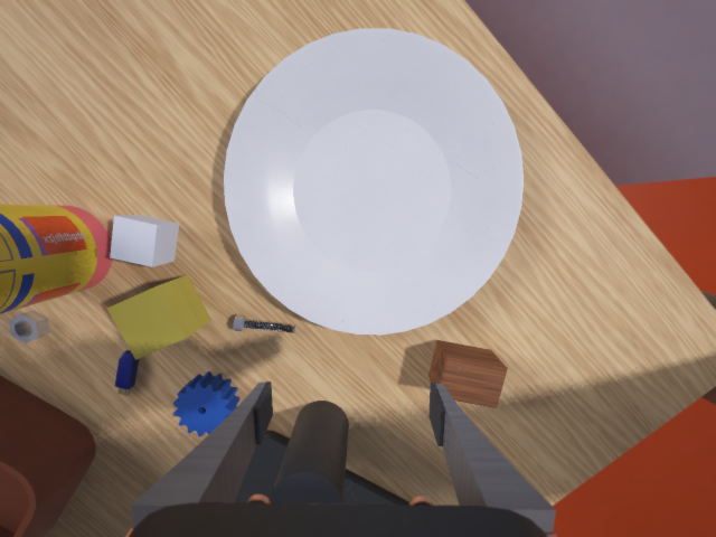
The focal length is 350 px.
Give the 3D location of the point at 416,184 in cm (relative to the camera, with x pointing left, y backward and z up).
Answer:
(-3.9, -23.5, 5.6)

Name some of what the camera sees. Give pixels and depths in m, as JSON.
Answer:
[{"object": "cylinder", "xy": [314, 457], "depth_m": 0.206}, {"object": "cube", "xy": [160, 317], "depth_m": 0.220}, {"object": "bolt", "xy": [257, 324], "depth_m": 0.250}, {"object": "block", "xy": [468, 373], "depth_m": 0.227}, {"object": "plug", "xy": [126, 373], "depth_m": 0.257}, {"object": "plate", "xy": [374, 181], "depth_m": 0.235}]

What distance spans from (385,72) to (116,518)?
39.6cm

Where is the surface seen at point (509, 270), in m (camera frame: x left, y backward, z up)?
(-0.107, -0.248, -0.001)

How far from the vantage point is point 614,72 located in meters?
0.466

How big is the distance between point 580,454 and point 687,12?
1.416 feet

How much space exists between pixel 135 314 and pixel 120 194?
0.289ft

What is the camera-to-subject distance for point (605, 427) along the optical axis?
0.873 feet

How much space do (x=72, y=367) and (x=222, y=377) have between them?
11.4 cm

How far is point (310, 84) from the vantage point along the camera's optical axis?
217 mm

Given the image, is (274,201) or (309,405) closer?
(274,201)

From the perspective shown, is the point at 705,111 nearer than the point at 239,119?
No

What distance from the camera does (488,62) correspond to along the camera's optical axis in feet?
0.740

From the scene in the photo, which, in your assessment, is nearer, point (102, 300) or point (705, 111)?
point (102, 300)

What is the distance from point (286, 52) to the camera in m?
0.227

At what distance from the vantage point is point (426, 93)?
8.63 inches

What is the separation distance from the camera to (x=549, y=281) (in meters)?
0.248

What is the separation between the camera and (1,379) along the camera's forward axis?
0.266 m
